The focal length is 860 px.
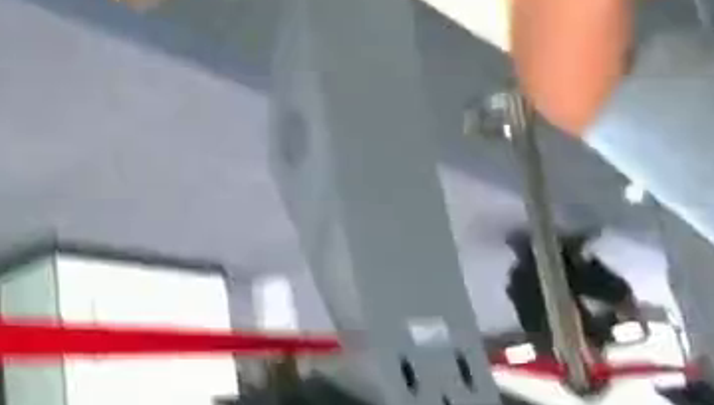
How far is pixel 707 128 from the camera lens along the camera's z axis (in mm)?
621

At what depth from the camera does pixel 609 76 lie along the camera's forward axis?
1.996 feet

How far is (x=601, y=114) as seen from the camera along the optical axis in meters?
0.637

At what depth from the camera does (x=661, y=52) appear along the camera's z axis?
626 mm

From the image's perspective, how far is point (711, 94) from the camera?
62.2 cm
